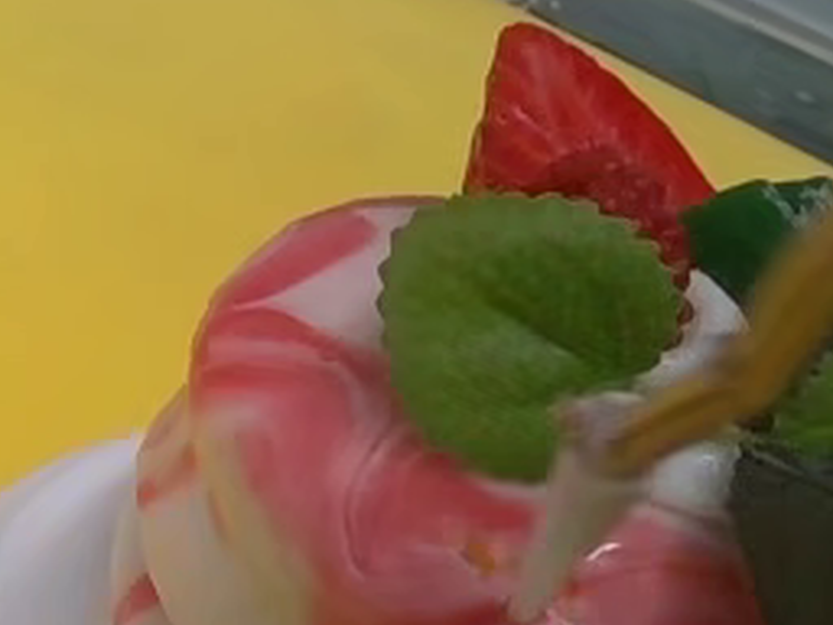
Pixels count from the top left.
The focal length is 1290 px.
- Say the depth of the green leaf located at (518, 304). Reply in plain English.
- 104 millimeters from the camera.
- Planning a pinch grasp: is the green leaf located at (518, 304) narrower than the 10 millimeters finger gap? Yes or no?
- no
